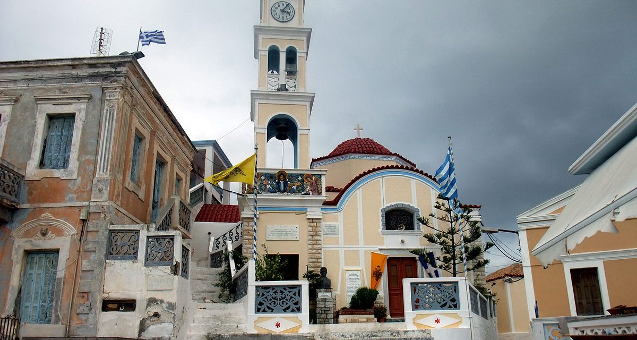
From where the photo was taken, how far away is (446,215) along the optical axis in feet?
55.6

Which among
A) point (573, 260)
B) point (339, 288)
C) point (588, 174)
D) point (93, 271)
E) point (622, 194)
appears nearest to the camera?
point (622, 194)

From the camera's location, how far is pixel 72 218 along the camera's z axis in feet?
37.3

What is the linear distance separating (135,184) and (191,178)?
1658cm

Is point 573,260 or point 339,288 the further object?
point 339,288

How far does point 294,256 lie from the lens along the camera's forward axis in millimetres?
16750

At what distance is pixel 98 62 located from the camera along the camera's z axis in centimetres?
1225

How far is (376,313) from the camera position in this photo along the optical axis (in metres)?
15.4

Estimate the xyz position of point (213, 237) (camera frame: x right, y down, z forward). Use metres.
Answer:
(-3.75, 2.41, 19.28)

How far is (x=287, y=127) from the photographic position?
19000 millimetres

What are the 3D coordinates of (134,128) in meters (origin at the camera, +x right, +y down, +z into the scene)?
(-4.42, -1.00, 13.02)

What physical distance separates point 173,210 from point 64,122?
3972 millimetres

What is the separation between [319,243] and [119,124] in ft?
23.8

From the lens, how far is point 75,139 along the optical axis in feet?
39.2

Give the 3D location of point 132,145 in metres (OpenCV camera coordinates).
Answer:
(-4.45, -0.59, 13.00)

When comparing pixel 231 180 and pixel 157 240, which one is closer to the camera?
pixel 157 240

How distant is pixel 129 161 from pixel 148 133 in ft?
5.52

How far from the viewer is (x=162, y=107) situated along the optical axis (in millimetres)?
14945

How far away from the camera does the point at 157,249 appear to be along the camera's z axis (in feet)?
36.5

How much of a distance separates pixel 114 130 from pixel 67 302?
147 inches

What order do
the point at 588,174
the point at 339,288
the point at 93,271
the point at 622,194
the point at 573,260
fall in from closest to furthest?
the point at 622,194 < the point at 588,174 < the point at 93,271 < the point at 573,260 < the point at 339,288

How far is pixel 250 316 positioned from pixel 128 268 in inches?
106

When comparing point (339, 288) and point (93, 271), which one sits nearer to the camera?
point (93, 271)
